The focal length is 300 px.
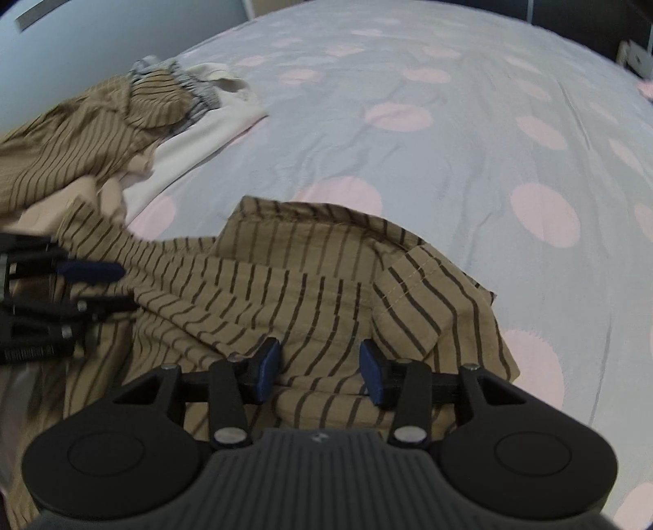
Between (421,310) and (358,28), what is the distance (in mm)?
657

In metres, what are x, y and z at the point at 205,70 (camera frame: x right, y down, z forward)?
(-0.164, -0.289, 0.342)

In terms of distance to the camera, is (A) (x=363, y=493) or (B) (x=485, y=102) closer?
(A) (x=363, y=493)

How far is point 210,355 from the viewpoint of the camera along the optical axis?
0.452 ft

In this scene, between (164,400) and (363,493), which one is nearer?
(363,493)

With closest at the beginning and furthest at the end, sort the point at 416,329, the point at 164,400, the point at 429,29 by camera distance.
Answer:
1. the point at 164,400
2. the point at 416,329
3. the point at 429,29

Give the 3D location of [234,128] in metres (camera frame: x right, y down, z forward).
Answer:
(-0.089, -0.150, 0.282)

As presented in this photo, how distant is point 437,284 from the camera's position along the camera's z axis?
119 millimetres

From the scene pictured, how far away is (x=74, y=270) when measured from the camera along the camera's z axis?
0.166 meters

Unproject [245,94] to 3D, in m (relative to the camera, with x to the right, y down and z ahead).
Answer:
(-0.092, -0.217, 0.317)

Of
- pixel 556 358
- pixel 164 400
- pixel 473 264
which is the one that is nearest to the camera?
pixel 164 400

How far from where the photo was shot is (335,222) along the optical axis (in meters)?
0.188

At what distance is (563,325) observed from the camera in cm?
14.8

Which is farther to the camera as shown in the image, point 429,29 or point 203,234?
point 429,29

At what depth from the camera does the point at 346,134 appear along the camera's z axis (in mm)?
266

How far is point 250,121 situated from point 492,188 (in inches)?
9.52

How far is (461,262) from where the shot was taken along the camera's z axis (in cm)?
18.2

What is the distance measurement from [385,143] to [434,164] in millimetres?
49

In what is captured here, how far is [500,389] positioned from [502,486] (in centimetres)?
3.8

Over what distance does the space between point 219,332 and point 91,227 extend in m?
0.163

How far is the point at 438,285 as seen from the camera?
118 mm

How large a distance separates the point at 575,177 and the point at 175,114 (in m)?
0.406

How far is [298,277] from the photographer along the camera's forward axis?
16.7cm
